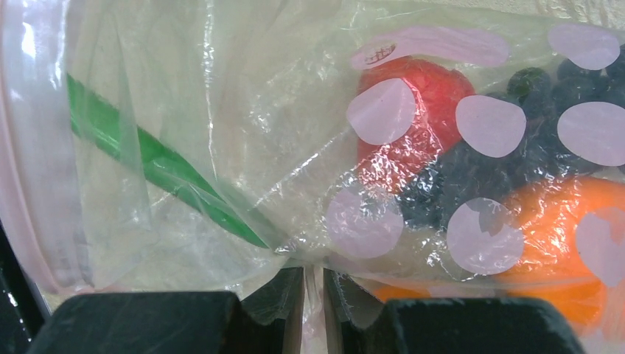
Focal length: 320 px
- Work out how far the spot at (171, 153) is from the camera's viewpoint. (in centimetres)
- 20.0 cm
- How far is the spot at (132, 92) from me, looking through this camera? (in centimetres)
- 20.3 cm
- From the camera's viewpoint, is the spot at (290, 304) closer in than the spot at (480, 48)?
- yes
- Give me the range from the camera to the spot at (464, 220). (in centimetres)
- 12.3 cm
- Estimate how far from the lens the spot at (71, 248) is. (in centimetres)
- 21.2 cm
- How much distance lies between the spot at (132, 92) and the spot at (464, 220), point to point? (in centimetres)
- 20.5 cm
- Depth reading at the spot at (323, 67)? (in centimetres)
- 19.6 cm
